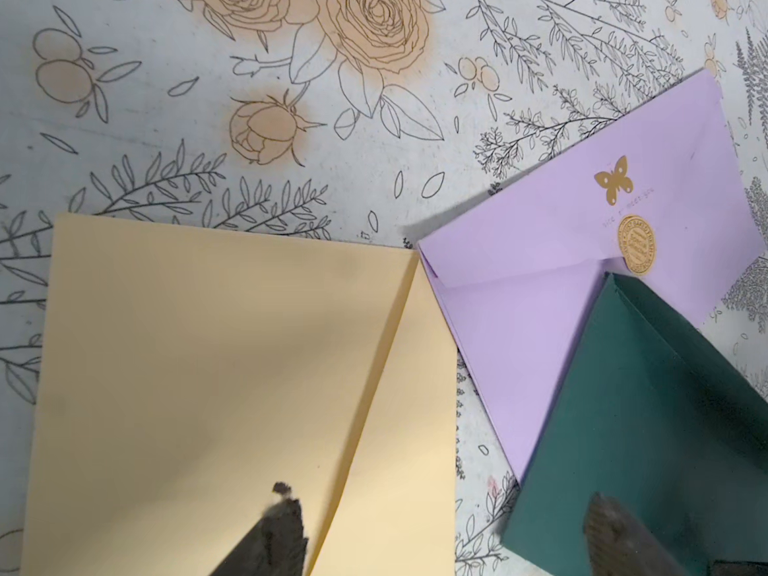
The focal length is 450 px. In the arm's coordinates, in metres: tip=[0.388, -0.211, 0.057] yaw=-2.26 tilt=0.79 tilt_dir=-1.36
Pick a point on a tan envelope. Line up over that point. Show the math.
Tan envelope: at (222, 360)
Going straight down, the gripper lands at: (356, 463)
Error right in the image ≈ -0.039 m
Error up in the image ≈ 0.030 m
Image right, in the arm's axes = (cos(yaw), sin(yaw)) = (cos(-2.26), sin(-2.26)) = (-0.636, -0.772)
Image up, in the arm's axes = (-sin(yaw), cos(yaw)) = (0.772, -0.636)
Move = error right · image right + error up · image up = -0.039 · (-0.636, -0.772) + 0.030 · (0.772, -0.636) = (0.048, 0.011) m
Target = tip + move = (0.388, -0.211) + (0.048, 0.011) = (0.436, -0.200) m
Length of the move = √(0.048² + 0.011²) = 0.049 m
Lined up to begin with (within 0.02 m)? 0.049 ≥ 0.02, so no
